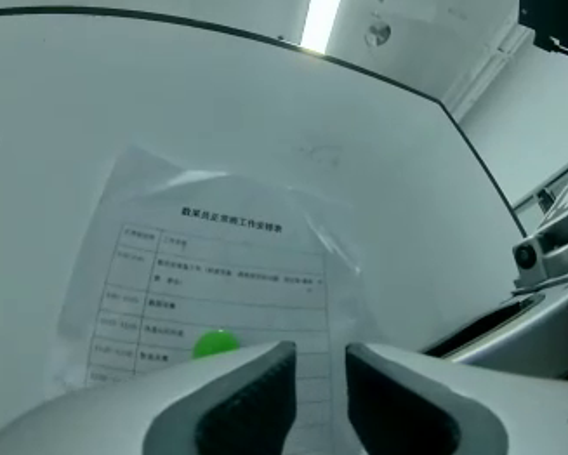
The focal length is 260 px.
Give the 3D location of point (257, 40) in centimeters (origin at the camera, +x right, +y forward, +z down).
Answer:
(-4.9, 36.1, -29.4)

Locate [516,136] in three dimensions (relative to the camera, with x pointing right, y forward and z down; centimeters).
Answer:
(232.6, 193.7, -91.7)

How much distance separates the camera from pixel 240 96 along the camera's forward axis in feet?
0.916

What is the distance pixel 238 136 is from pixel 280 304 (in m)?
0.163

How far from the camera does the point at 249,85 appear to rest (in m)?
0.295

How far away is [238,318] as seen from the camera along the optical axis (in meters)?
0.168

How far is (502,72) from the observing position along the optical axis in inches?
74.24

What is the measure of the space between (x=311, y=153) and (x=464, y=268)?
232 millimetres

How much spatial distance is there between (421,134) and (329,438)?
17.99 inches

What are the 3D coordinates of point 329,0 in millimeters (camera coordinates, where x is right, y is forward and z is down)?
(224, 1209, -1325)

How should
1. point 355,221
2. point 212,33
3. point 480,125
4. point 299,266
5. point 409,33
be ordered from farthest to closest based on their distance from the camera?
point 480,125 → point 409,33 → point 212,33 → point 355,221 → point 299,266

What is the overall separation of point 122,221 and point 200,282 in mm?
69

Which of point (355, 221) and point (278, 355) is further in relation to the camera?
point (355, 221)

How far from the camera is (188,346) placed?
15.0 centimetres

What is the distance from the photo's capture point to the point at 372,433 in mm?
79

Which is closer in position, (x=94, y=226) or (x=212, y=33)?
(x=94, y=226)

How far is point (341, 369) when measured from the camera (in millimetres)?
170

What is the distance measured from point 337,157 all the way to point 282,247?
0.461 ft

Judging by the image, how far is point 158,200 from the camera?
188 mm

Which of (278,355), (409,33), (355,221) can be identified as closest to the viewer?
(278,355)

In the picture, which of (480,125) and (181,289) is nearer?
(181,289)

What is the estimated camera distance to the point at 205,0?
1.668 m

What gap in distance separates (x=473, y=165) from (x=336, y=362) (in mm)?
491
